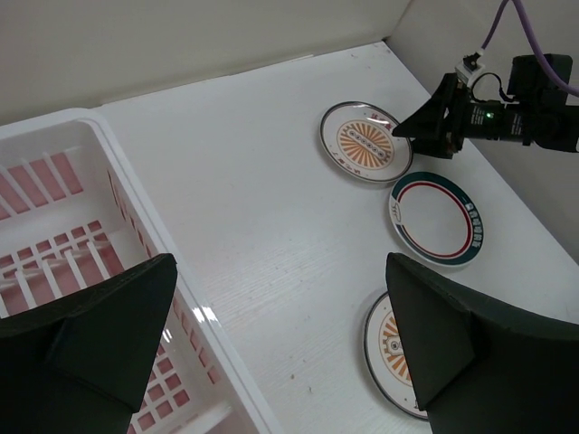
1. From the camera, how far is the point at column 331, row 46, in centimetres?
74.6
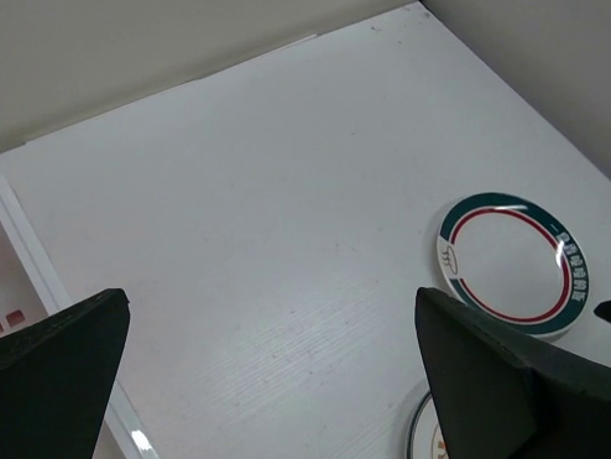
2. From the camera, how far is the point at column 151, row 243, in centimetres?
50.4
